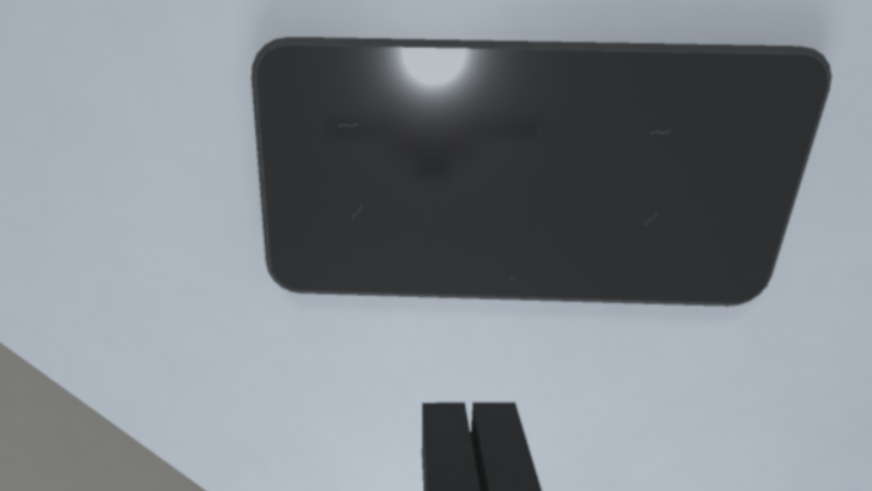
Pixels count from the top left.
Question: Suppose you drive the end effector forward by 0.05 m. Would you still come up short of the phone?
a. No
b. Yes
Answer: b.

Question: What side-to-side motion aligns the claw with the phone?
a. right 0.03 m
b. left 0.03 m
Answer: a.

Question: In the gripper frame, how far must I translate up or down so I'm aligned with the phone? Roughly is fine.
Answer: Up 0.02 m.

Question: Distance from the end of the fingers to the spot at (x=324, y=258), please.
a. 0.10 m
b. 0.20 m
c. 0.41 m
Answer: a.

